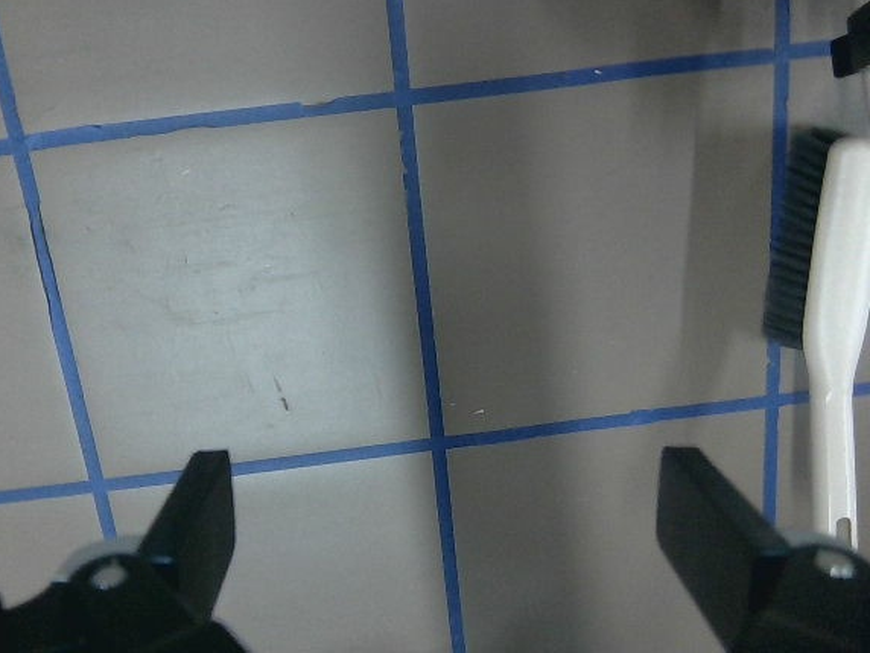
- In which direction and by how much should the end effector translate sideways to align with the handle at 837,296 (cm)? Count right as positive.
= 24.9
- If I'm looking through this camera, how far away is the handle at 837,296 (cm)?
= 42.9
